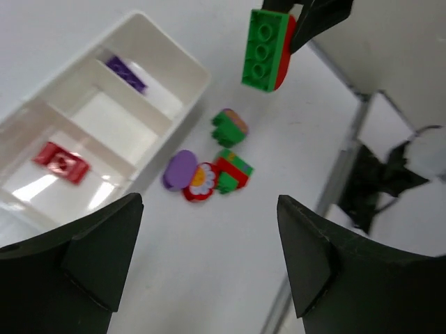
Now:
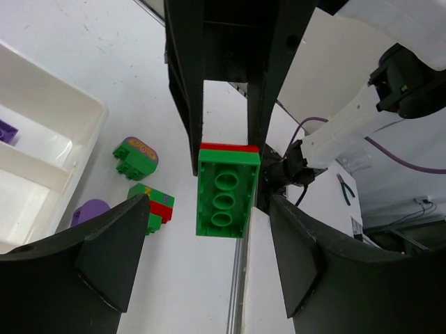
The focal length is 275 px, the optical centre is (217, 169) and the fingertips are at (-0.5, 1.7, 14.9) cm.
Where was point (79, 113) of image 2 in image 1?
[190, 79]
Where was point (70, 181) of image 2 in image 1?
[169, 128]
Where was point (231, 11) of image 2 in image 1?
out of view
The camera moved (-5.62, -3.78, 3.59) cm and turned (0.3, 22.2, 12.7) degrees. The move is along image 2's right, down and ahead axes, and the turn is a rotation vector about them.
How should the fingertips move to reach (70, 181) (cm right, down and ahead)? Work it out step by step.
Match in image 1: (169, 128)
Lens distortion: small
Without the rotation = (169, 128) rotated by (-0.3, -22.2, -12.7) degrees = (36, 149)
Shift in x = 36 - 70 = -34 px
Pixels from centre = 36 - 217 = -181 px
Depth = (focal length * move right - pixels from centre * move ahead) / shift = (275 * (-5.62) - (-181) * 3.59) / (-34) = (-1545.5 - (-649.79)) / (-34) = -895.71 / (-34) = 26.3 cm
Right of the camera = (x - centre x) * depth / focal length = (70 - 217) * 26.3 / 275 = -14.1 cm
Down from the camera = (y - centre y) * depth / focal length = (181 - 169) * 26.3 / 275 = 1.1 cm
From the fingertips = (right, down, depth) - fingertips = (-14.1, 1.1, 26.3) - (-0.5, 1.7, 14.9) = (-13.6, -0.6, 11.4) cm
If I closed now, would that point be between the fingertips? no
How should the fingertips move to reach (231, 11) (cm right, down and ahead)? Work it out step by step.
Match in image 1: out of view, so can't triangulate
Depth: about 15.5 cm
Right of the camera = (x - centre x) * depth / focal length = (231 - 217) * 15.5 / 275 = 0.8 cm
Down from the camera = (y - centre y) * depth / focal length = (11 - 169) * 15.5 / 275 = -8.9 cm
From the fingertips = (right, down, depth) - fingertips = (0.8, -8.9, 15.5) - (-0.5, 1.7, 14.9) = (1.3, -10.6, 0.6) cm
If I closed now, would that point be between the fingertips? no
